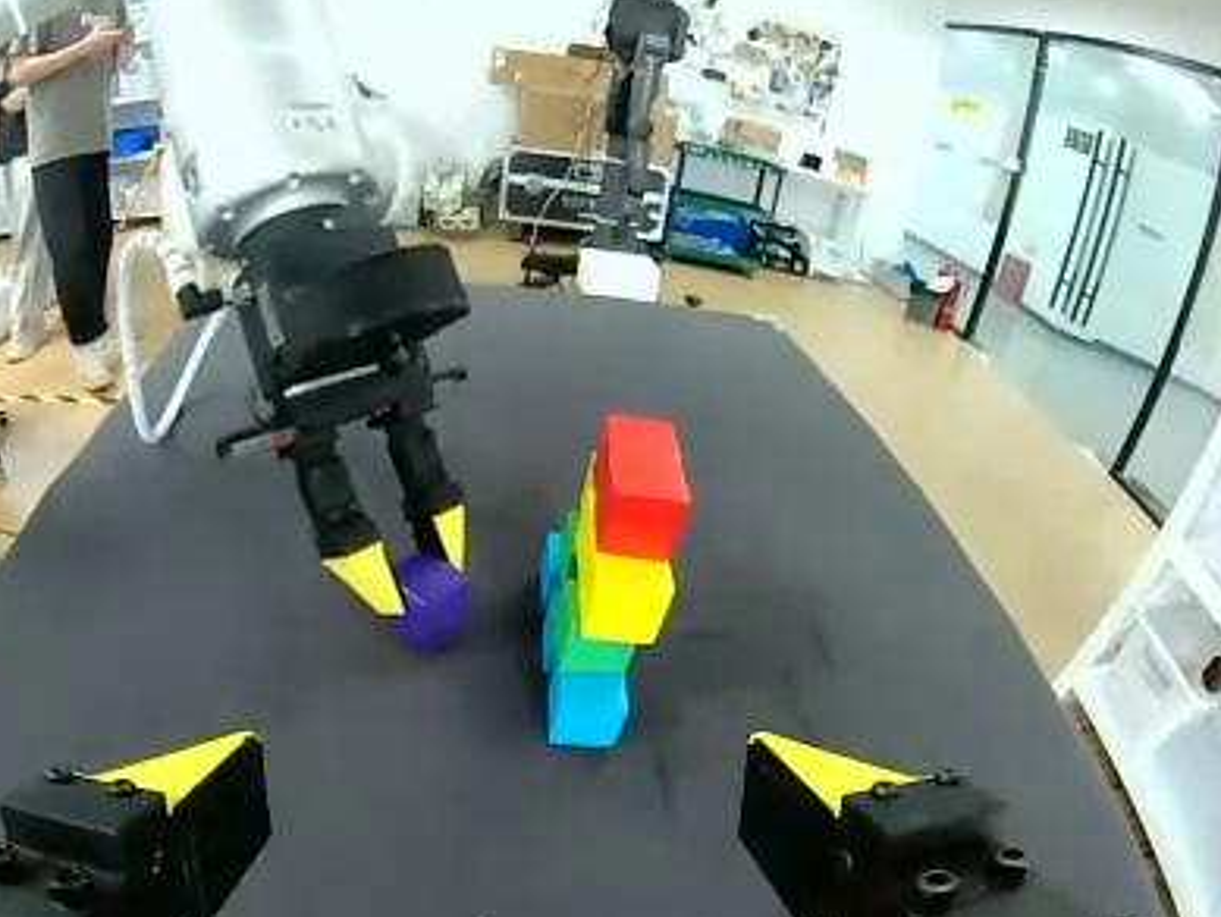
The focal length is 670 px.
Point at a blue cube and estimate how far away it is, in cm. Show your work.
Position in the image: (588, 705)
Edges: (547, 711), (629, 711)
Size in the image = 629 - 547 = 82 px
True size ≈ 3.5 cm
Distance = focal length * true size / size in the image = 670 * 3.5 / 82 = 28.6 cm
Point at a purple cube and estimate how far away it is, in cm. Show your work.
Position in the image: (434, 588)
Edges: (433, 557), (433, 648)
Size in the image = 648 - 557 = 91 px
True size ≈ 4.4 cm
Distance = focal length * true size / size in the image = 670 * 4.4 / 91 = 32.4 cm
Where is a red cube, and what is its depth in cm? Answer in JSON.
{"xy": [638, 485], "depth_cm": 24.3}
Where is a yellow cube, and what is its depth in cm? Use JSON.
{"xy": [623, 595], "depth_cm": 24.8}
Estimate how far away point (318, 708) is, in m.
0.284
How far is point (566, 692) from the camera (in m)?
0.274
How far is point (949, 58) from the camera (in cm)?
333.1
